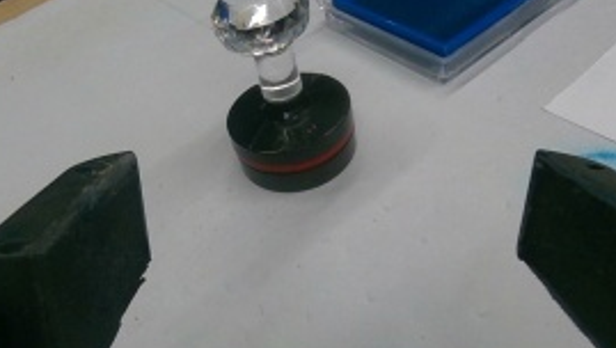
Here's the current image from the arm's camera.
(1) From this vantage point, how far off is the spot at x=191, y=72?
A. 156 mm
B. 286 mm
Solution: B.
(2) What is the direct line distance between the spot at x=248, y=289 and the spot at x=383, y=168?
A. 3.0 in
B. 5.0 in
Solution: A.
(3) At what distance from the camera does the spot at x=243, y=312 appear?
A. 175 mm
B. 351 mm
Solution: A.
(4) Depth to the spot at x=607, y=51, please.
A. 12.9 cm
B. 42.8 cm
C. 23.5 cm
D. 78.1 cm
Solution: C.
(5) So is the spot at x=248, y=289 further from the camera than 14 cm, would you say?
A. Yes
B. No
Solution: A.
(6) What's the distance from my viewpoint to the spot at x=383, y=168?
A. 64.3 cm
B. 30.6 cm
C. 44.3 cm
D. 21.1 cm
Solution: D.
